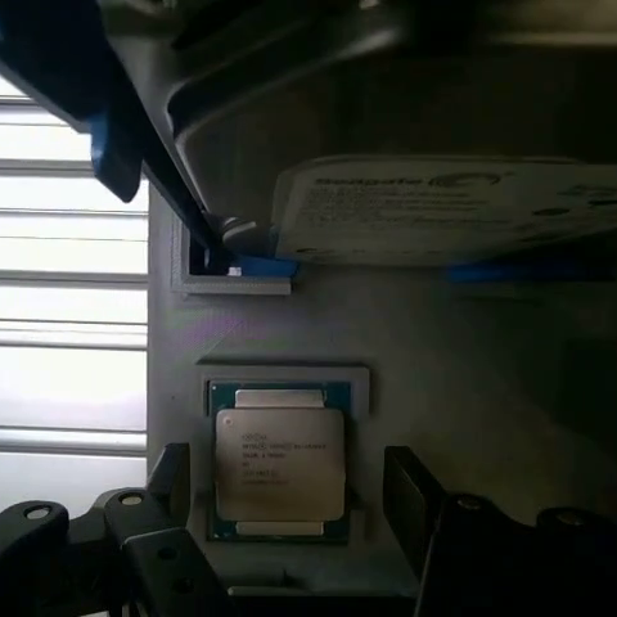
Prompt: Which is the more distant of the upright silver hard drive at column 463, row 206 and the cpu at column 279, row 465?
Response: the cpu

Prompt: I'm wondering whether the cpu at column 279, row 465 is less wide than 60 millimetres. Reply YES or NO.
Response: YES

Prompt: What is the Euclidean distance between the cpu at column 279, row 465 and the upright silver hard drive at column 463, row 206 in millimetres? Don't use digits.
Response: one hundred thirteen millimetres

